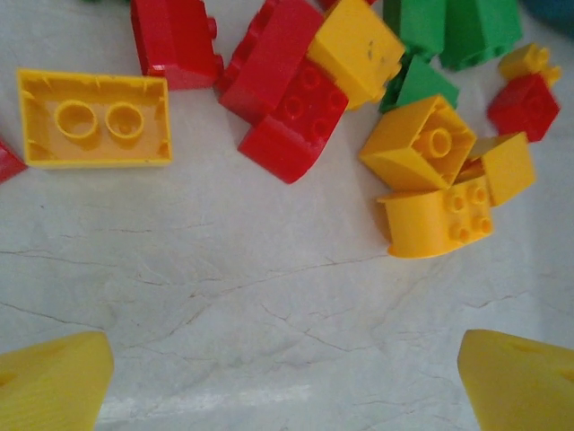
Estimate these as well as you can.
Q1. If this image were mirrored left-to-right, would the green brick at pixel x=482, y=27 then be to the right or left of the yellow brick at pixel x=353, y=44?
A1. Left.

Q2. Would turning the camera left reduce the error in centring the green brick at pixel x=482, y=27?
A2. No.

